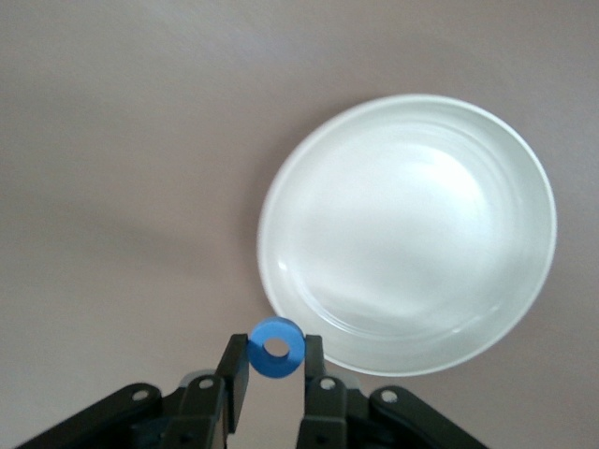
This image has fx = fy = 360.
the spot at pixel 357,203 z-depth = 25.4 cm
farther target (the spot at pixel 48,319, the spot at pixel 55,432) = The spot at pixel 48,319
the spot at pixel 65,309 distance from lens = 28.7 cm
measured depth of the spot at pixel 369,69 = 23.5 cm
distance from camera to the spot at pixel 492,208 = 25.1 cm
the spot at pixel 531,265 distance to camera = 25.0 cm
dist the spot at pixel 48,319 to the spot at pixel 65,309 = 1.8 cm
